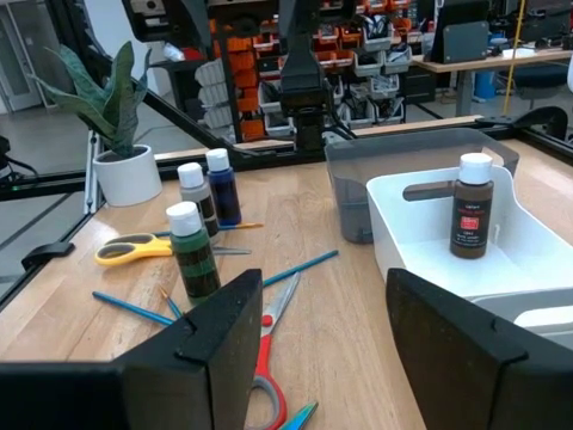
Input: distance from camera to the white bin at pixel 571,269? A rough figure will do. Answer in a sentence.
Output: The picture puts the white bin at pixel 571,269 at a depth of 11 in.
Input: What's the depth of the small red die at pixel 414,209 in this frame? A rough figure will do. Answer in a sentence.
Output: I can't tell, because I don't see any small red die.
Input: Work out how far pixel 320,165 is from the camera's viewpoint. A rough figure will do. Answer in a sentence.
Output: From where the picture was taken, pixel 320,165 is about 27 in away.
